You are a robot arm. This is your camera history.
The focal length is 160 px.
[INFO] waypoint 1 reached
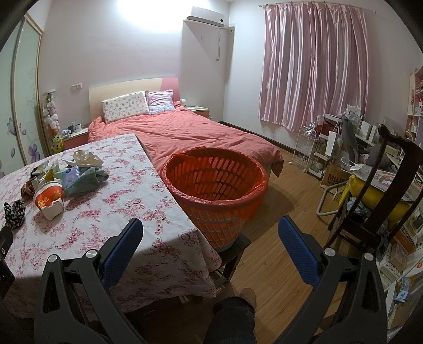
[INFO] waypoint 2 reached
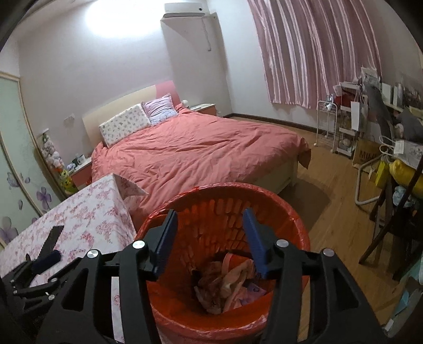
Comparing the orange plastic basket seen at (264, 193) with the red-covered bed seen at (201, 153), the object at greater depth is the red-covered bed.
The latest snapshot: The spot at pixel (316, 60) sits 1.3m from the camera.
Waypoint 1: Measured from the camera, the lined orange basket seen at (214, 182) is 0.6m away.
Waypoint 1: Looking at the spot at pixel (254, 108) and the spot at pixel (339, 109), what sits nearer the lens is the spot at pixel (339, 109).
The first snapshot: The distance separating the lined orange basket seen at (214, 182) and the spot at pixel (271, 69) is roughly 2.5m.
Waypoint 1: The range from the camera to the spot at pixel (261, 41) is 2.1m.
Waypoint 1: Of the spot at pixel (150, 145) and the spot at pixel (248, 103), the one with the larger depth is the spot at pixel (248, 103).
